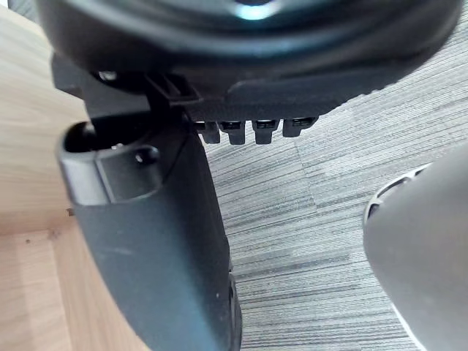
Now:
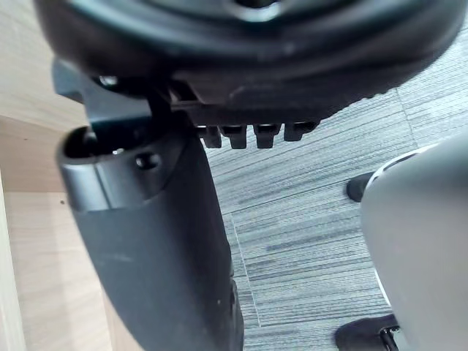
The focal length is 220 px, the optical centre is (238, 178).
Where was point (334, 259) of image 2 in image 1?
[251, 297]
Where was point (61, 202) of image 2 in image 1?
[27, 241]
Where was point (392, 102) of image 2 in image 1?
[297, 160]
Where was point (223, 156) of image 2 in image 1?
hidden
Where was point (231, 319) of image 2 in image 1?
on the gripper
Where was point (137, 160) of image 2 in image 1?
on the gripper
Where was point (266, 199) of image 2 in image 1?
hidden
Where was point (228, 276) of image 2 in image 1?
on the gripper
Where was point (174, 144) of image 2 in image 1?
on the gripper
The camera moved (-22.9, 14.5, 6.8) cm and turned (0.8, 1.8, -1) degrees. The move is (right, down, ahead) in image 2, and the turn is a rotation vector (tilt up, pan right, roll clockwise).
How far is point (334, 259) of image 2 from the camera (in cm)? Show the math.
Same point in image 1: (251, 297)
Lens distortion: small
With the camera's turn undone = (251, 297) rotated by (-0.8, -1.8, 1) degrees = (242, 301)
Shift in x = 242 - 334 = -92 px
Pixels from centre = 242 - 238 = 4 px
Depth = (focal length * move right - pixels from centre * move ahead) / shift = (220 * (-22.9) - 4 * 6.8) / (-92) = (-5038 - 27.2) / (-92) = -5065.2 / (-92) = 55.1 cm
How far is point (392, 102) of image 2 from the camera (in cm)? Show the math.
Same point in image 1: (297, 160)
Lens distortion: small
With the camera's turn undone = (297, 160) rotated by (-0.8, -1.8, 1) degrees = (290, 164)
Shift in x = 290 - 392 = -102 px
Pixels from centre = 290 - 238 = 52 px
Depth = (focal length * move right - pixels from centre * move ahead) / shift = (220 * (-22.9) - 52 * 6.8) / (-102) = (-5038 - 353.6) / (-102) = -5391.6 / (-102) = 52.9 cm
